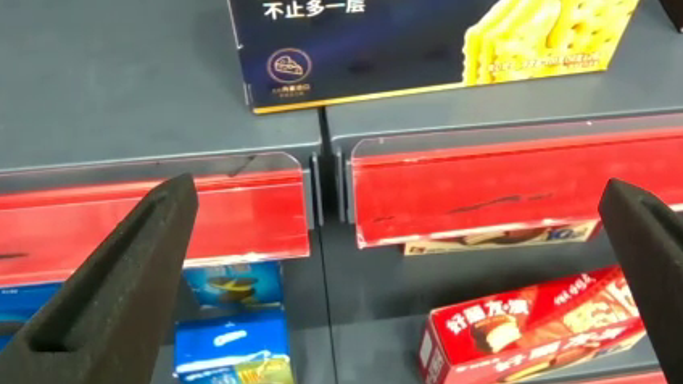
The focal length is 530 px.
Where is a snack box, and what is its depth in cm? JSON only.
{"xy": [513, 336], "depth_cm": 48.7}
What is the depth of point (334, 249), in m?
0.635
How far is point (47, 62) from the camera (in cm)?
24.2
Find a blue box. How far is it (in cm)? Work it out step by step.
Pixel: (232, 363)
Edges: (176, 371), (289, 353)
Size in the image = √((289 - 176)² + (371 - 353)²) = 114 px
Actual size ≈ 9.6 cm
Depth = focal length · actual size / size in the image = 530 · 9.6 / 114 = 44.6 cm
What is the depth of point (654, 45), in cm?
25.4
